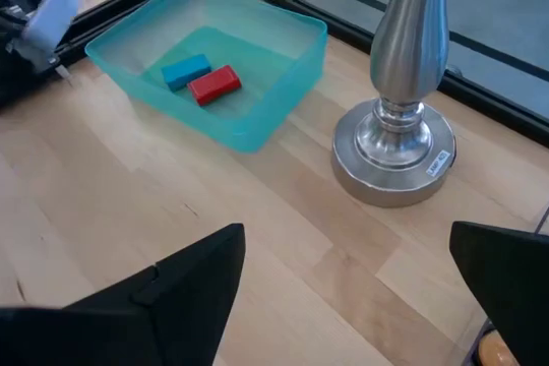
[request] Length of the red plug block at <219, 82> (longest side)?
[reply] 6.2 cm.
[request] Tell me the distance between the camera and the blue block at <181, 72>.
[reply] 44.4 cm.
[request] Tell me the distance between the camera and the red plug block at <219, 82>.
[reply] 43.0 cm.
